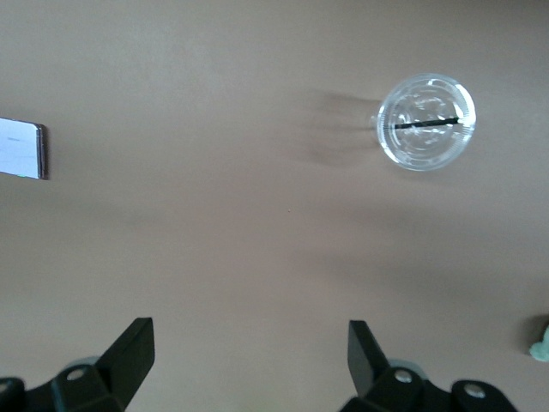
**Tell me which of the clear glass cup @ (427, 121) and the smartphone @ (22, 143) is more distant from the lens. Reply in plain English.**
As for the clear glass cup @ (427, 121) and the smartphone @ (22, 143), the farther away is the smartphone.

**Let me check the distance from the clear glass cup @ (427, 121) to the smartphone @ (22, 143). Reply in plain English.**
A straight line from the clear glass cup @ (427, 121) to the smartphone @ (22, 143) would be 23 inches long.

